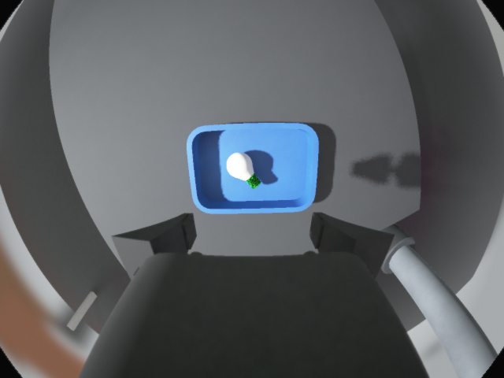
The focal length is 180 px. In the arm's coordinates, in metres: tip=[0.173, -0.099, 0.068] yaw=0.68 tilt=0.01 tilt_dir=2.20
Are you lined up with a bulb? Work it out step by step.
Bulb: pixel (242, 168)
Going straight down, the gripper lands at: (252, 175)
Offset right in the image ≈ -0.010 m
Offset up in the image ≈ 0.010 m
Image right, in the arm's axes = (cos(yaw), sin(yaw)) = (cos(0.68), sin(0.68)) = (0.778, 0.629)
Image up, in the arm's axes = (-sin(yaw), cos(yaw)) = (-0.629, 0.778)
Move = offset right × image right + offset up × image up = -0.010 × (0.778, 0.629) + 0.010 × (-0.629, 0.778) = (-0.014, 0.001) m
Target = tip + move = (0.173, -0.099) + (-0.014, 0.001) = (0.159, -0.098) m
Length of the move = √((-0.014)² + 0.001²) = 0.014 m
Lined up (within 0.02 m)? 0.014 < 0.02, so yes
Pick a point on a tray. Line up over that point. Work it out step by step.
Tray: pixel (272, 163)
Going straight down, the gripper lands at: (252, 175)
Offset right in the image ≈ 0.024 m
Offset up in the image ≈ 0.010 m
Image right, in the arm's axes = (cos(yaw), sin(yaw)) = (cos(0.68), sin(0.68)) = (0.778, 0.629)
Image up, in the arm's axes = (-sin(yaw), cos(yaw)) = (-0.629, 0.778)
Move = offset right × image right + offset up × image up = 0.024 × (0.778, 0.629) + 0.010 × (-0.629, 0.778) = (0.012, 0.023) m
Target = tip + move = (0.173, -0.099) + (0.012, 0.023) = (0.185, -0.076) m
Length of the move = √(0.012² + 0.023²) = 0.026 m
Lined up before moving (within 0.02 m)? 0.026 ≥ 0.02, so no
